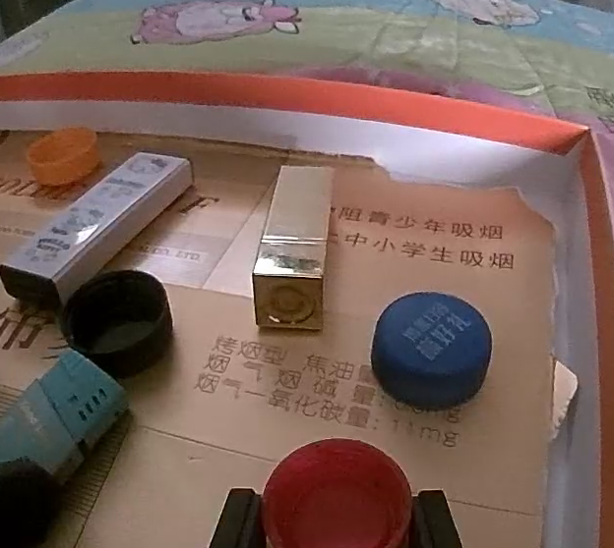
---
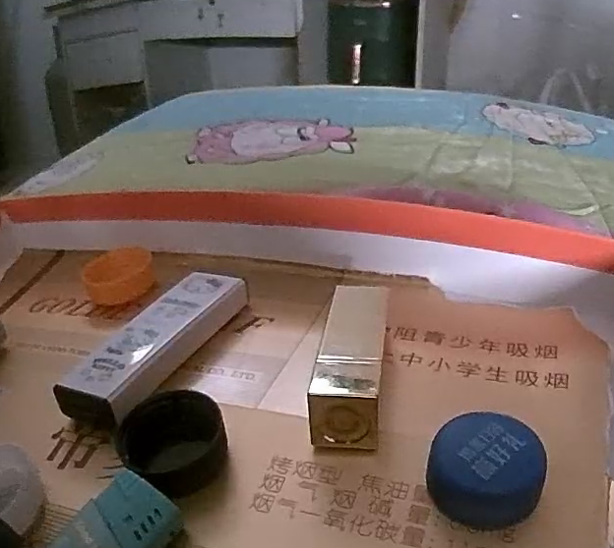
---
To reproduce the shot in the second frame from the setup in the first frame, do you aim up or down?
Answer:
Up.
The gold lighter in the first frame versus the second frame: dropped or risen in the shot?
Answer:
Risen.
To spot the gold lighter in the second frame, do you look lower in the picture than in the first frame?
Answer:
Yes.
